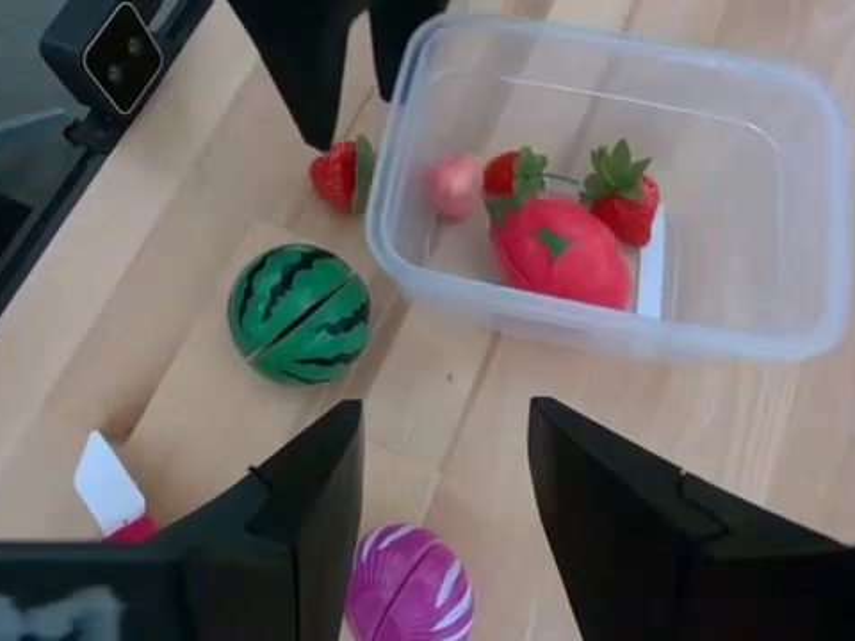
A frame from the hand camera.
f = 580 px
end effector line-up move for the small strawberry at column 622, row 193 - 100 mm right and 17 mm up
lateral gap from the jaws to the purple striped toy ball at column 408, row 590 - 3 mm left
the purple striped toy ball at column 408, row 590 depth estimate - 209 mm
